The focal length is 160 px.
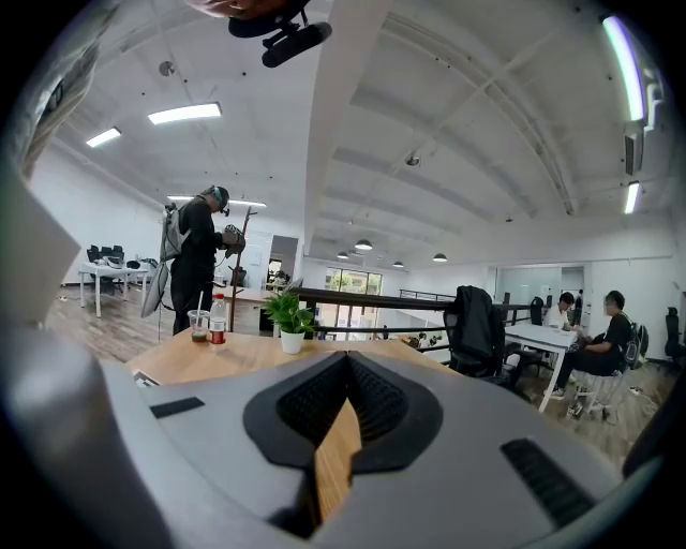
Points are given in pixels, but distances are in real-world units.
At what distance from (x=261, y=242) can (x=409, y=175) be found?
473.3cm

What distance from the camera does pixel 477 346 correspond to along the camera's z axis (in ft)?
3.021

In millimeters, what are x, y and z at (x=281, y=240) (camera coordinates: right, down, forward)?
(-2222, -1107, 5274)

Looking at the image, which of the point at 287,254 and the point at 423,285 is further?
the point at 423,285

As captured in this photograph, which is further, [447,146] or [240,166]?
[240,166]

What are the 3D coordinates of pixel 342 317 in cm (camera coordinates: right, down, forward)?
(-16.9, 200.1, 705.9)

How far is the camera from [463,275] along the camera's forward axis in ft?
19.132

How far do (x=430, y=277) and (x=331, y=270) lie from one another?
464.1 centimetres

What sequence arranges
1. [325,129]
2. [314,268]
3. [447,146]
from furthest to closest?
1. [314,268]
2. [447,146]
3. [325,129]

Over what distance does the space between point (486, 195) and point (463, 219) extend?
1445 mm

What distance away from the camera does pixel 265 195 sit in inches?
190.25

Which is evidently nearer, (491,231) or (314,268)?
(491,231)

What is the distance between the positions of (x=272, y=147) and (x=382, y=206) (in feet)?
10.684

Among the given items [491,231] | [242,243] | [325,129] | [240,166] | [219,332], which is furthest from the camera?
[491,231]

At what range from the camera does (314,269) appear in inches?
281.79

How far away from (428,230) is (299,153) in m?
4.924

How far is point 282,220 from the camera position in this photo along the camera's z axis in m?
5.221

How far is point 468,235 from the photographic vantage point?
523.4cm

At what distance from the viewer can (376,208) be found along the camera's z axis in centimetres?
458.0

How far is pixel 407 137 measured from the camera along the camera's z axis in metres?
2.167

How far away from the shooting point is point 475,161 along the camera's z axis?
2.132 metres

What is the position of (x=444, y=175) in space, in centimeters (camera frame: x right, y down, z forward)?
(210.2, -209.9, 286.0)

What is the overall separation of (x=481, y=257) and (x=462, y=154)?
425.5 centimetres
